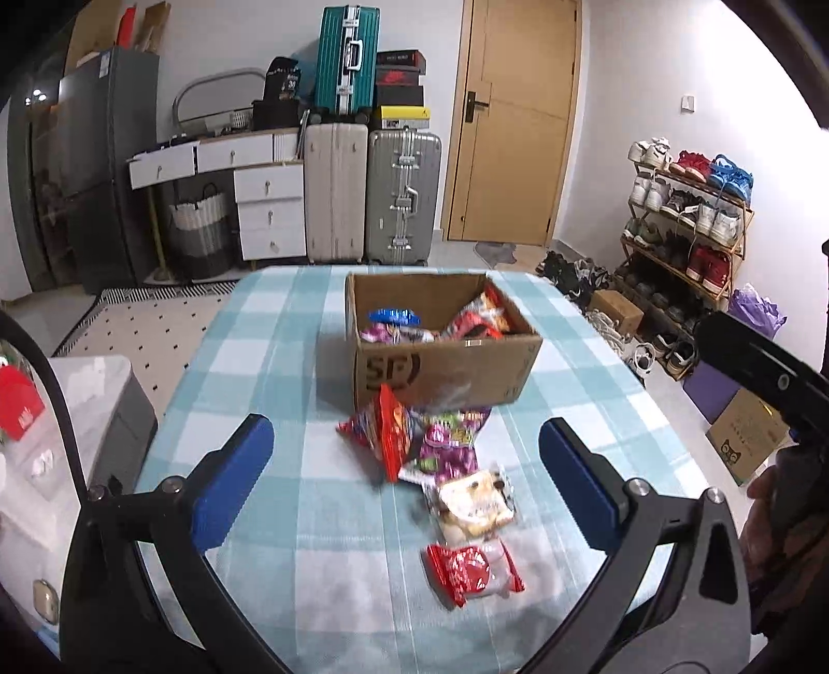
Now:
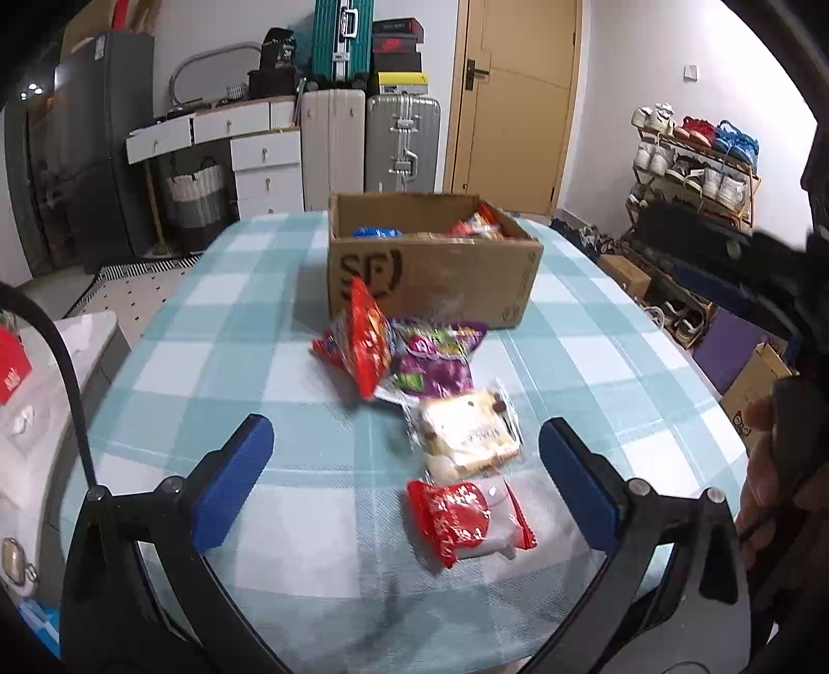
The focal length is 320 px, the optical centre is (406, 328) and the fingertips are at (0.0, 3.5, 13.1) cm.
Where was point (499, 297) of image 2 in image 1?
[501, 380]
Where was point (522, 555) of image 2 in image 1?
[514, 596]
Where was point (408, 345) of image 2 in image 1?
[425, 433]
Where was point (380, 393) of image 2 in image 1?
[403, 474]
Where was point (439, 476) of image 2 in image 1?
[452, 541]
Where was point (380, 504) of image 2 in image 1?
[406, 563]
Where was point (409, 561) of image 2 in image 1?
[430, 604]
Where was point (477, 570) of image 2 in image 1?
[481, 607]
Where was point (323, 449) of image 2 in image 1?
[356, 520]
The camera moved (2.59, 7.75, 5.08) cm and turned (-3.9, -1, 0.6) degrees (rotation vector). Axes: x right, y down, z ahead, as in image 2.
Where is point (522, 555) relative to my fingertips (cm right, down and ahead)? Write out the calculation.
Same point in image 1: (514, 596)
Lens distortion: too large to triangulate
Estimated depth ≈ 17.0 cm
Right of the camera ≈ 8.1 cm
Down from the camera ≈ 15.8 cm
Offset = (right, down, depth) - fingertips = (8.1, 15.8, 17.0) - (0.0, 3.5, 13.1) = (8.1, 12.3, 3.9) cm
Between the fingers? no
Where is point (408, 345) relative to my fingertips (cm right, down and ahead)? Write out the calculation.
Same point in image 1: (425, 433)
Lens distortion: too large to triangulate
Estimated depth ≈ 30.2 cm
Right of the camera = (x - centre x) × depth / focal length = (408 - 406) × 30.2 / 320 = 0.2 cm
Down from the camera = (y - centre y) × depth / focal length = (345 - 328) × 30.2 / 320 = 1.6 cm
Offset = (right, down, depth) - fingertips = (0.2, 1.6, 30.2) - (0.0, 3.5, 13.1) = (0.2, -1.9, 17.1) cm
Between the fingers? no
